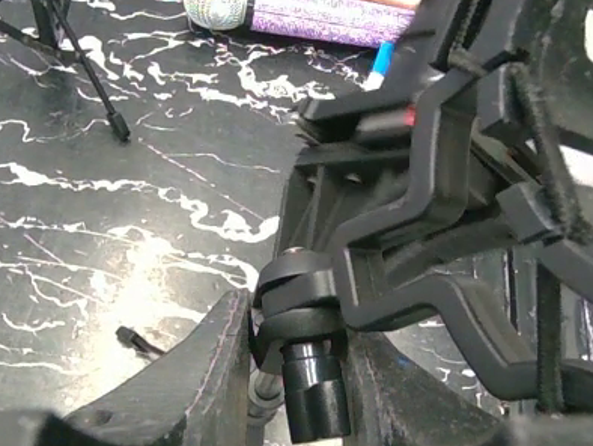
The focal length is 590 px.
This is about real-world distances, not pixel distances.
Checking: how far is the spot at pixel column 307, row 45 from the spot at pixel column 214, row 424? ~50.7 cm
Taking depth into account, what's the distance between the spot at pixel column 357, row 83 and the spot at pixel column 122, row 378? ~32.4 cm
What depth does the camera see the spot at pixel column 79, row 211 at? ~43.6 cm
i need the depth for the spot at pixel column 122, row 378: ~39.3 cm
